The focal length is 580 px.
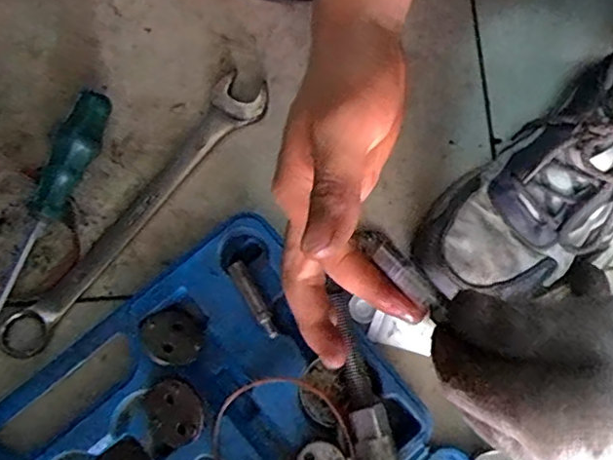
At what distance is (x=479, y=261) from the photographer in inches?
14.64

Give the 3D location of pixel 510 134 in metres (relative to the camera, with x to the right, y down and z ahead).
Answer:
(0.156, -0.073, 0.441)

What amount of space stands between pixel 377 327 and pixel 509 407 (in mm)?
186

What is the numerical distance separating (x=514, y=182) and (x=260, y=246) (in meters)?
0.173

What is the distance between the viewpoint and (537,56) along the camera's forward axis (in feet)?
1.499

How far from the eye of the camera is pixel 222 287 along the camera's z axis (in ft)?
1.290

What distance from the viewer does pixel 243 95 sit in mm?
445

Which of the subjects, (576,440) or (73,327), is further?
(73,327)

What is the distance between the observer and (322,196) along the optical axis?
232 millimetres

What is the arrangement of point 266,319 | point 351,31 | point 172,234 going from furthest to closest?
1. point 172,234
2. point 266,319
3. point 351,31

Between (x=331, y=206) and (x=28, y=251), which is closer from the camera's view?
(x=331, y=206)

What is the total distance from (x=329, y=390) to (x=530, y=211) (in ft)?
0.574

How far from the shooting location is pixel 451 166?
43.7 cm

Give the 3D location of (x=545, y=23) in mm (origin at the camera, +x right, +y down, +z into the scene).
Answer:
(192, -166, 463)

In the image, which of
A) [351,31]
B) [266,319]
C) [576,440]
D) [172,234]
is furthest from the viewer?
[172,234]

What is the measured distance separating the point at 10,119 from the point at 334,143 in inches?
12.27

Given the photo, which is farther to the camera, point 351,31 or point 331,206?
point 351,31

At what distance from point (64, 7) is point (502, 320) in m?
0.407

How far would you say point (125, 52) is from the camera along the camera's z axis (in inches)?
17.99

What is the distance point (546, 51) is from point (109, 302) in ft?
1.260

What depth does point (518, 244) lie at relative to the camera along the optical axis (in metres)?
0.372

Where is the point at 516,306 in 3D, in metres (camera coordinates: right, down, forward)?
(0.086, 0.031, 0.237)

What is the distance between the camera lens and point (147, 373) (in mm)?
373
